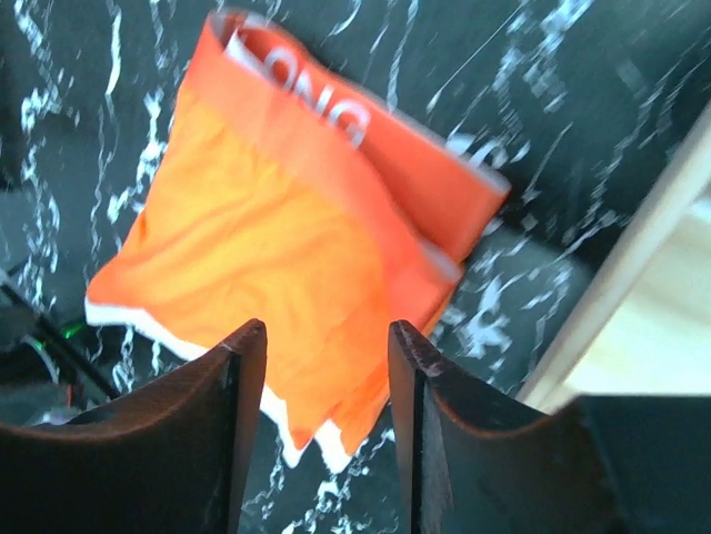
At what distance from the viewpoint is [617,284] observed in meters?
0.13

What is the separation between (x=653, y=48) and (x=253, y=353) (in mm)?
149

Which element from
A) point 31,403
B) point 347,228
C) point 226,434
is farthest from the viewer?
point 31,403

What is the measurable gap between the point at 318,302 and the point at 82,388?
367mm

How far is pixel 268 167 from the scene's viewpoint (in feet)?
0.73

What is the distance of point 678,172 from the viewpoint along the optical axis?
4.44 inches

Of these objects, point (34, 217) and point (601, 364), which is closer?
point (601, 364)

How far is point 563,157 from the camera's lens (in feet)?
0.56

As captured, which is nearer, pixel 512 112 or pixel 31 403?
pixel 512 112

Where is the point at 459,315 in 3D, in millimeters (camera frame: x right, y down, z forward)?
(46, 22, 217)

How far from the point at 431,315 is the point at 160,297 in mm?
175

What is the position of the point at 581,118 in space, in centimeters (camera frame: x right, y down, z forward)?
(7.7, -5.0, 16.4)

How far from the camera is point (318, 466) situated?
12.35 inches

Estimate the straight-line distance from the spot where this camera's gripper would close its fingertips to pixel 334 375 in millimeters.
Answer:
103

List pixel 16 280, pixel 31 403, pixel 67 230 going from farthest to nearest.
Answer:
pixel 16 280
pixel 67 230
pixel 31 403

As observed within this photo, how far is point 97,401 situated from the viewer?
46.3 cm

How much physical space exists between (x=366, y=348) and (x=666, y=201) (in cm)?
14.5

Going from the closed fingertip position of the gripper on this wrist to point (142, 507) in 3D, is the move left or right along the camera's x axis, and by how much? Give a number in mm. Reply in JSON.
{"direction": "left", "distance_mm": 17}

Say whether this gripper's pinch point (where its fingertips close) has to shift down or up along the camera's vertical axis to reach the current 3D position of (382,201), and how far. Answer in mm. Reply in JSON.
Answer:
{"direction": "up", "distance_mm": 45}

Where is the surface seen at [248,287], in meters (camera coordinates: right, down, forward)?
(-0.058, 0.011, 0.259)

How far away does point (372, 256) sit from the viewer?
21.0 centimetres

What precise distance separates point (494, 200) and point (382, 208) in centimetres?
4.4

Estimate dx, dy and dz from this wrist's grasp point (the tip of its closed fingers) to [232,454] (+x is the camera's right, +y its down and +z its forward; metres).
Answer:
(-0.016, 0.020, -0.049)

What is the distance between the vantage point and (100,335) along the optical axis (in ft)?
1.38

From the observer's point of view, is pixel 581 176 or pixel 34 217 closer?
pixel 581 176

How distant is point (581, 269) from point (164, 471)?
16.3cm

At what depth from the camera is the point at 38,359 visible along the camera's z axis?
46.5 cm
